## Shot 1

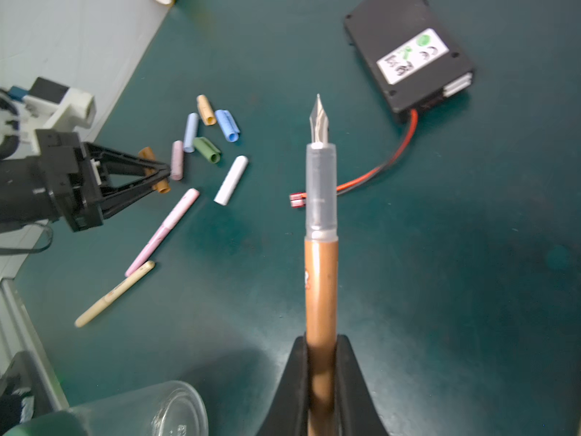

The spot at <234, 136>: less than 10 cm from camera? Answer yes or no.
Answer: no
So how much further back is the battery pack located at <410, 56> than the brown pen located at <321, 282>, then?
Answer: 11.7 cm
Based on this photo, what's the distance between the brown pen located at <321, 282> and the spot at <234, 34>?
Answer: 46.1 cm
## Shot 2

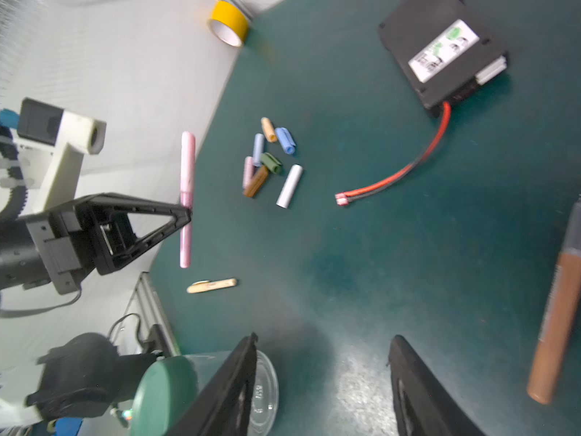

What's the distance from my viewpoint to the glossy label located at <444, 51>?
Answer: 19.8 cm
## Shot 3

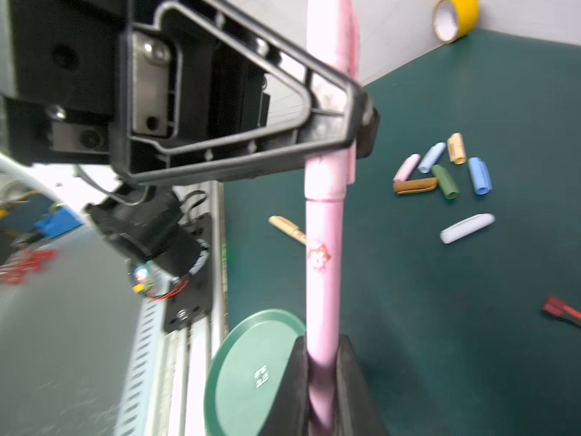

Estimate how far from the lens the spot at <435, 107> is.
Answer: 42.0 cm
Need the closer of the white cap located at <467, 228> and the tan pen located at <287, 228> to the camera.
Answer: the white cap
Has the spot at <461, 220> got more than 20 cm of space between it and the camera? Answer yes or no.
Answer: yes
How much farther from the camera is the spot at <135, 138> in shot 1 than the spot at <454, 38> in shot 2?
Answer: 28.1 cm
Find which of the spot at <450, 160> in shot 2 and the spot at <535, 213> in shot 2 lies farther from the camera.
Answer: the spot at <450, 160> in shot 2
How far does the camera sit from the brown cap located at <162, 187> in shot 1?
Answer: 32.3 cm
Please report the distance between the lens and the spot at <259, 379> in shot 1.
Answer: 21.9 cm
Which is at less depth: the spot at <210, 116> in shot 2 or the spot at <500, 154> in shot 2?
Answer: the spot at <500, 154> in shot 2
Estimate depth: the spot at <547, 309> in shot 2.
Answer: 13.2 cm
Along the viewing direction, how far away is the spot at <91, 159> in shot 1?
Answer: 27.5 cm
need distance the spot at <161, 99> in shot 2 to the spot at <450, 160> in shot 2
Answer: 69.1 cm
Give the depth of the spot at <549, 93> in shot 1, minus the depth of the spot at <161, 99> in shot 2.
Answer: -50.1 cm
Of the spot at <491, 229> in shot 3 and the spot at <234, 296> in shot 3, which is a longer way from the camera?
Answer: the spot at <234, 296> in shot 3
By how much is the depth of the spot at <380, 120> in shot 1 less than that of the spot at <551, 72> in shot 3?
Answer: 12.8 cm
